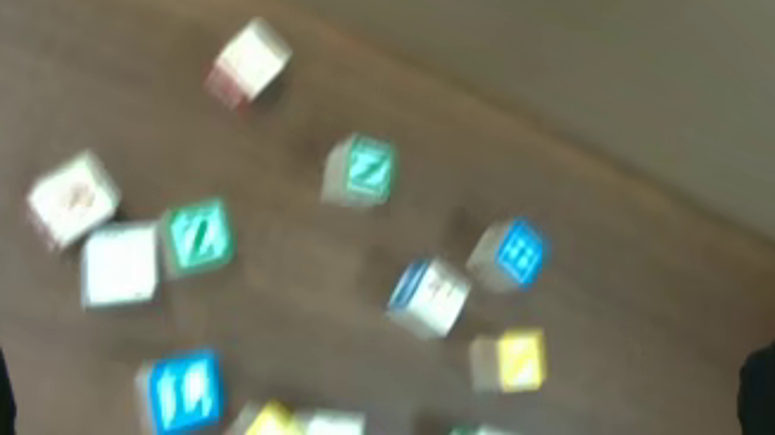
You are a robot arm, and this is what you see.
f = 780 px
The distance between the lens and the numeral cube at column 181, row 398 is 0.36 m.
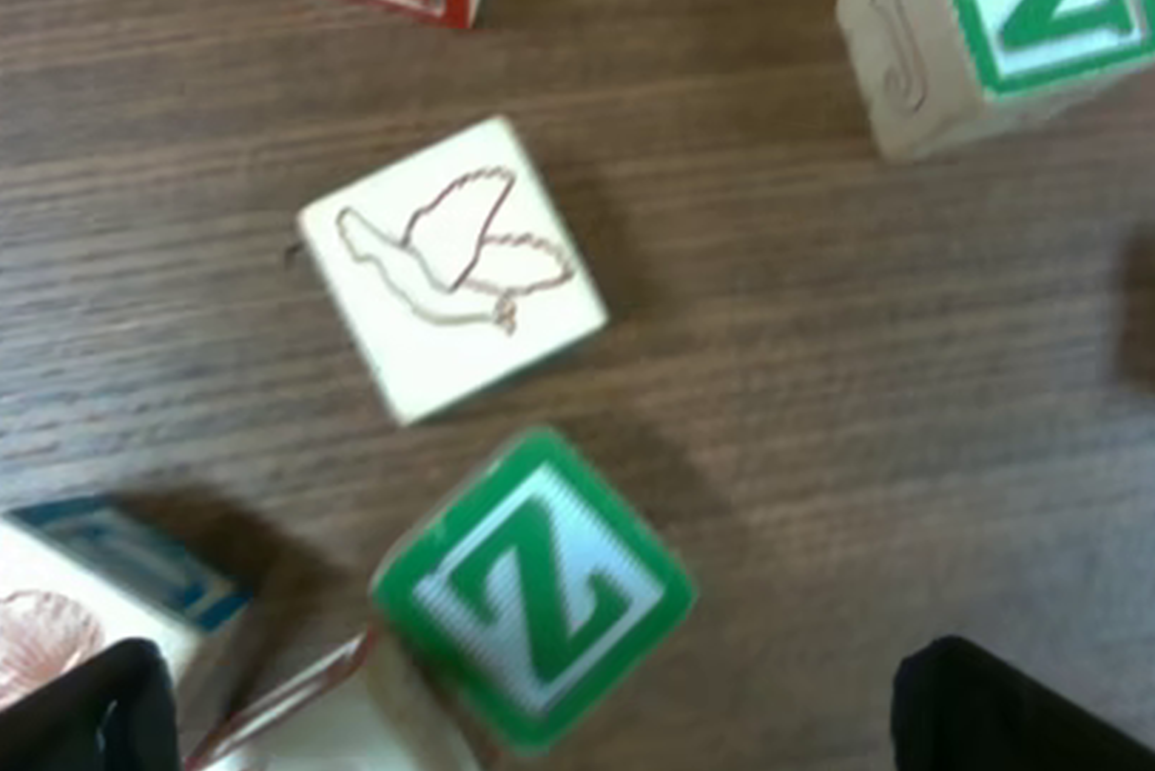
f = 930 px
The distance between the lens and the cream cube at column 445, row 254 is 0.12 m.
